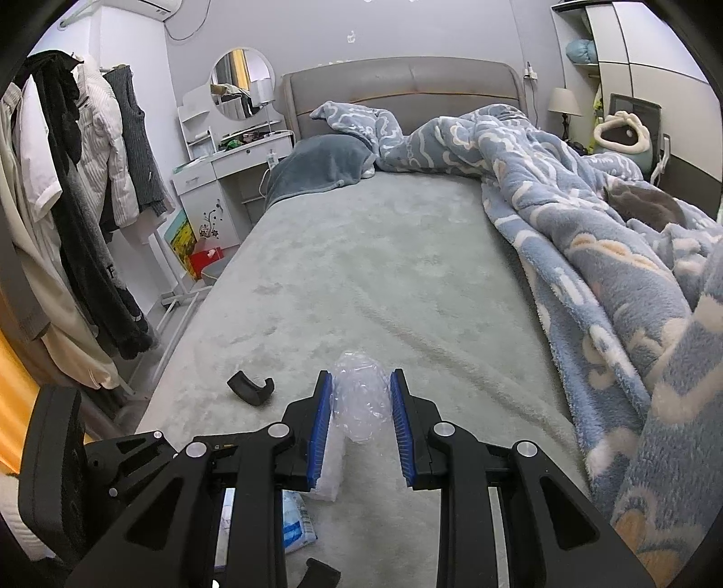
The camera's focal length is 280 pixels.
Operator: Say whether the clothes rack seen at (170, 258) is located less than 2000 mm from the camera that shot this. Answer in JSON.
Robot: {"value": true}
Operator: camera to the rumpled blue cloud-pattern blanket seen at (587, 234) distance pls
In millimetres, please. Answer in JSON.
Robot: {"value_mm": 214}
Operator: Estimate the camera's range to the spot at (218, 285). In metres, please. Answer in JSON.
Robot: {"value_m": 0.45}
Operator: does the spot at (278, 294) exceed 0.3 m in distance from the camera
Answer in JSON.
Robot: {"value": true}
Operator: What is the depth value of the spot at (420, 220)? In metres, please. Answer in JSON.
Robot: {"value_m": 0.50}
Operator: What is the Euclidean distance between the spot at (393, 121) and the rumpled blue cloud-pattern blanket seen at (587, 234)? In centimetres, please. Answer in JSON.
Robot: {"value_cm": 112}
